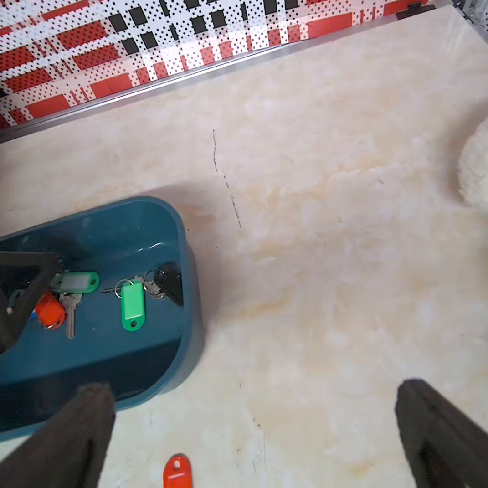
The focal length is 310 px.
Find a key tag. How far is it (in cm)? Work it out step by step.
Position in the image: (131, 290)
Edges: (127, 280), (137, 329)
Size in pixels = sqrt((137 - 127)^2 + (329 - 280)^2) = 50 px
Actual size ≈ 4.8 cm
Distance from the camera = focal length * actual size / size in pixels = 310 * 4.8 / 50 = 29.8 cm
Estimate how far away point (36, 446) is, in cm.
7.1
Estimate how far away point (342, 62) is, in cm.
42.1
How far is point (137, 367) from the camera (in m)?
0.282
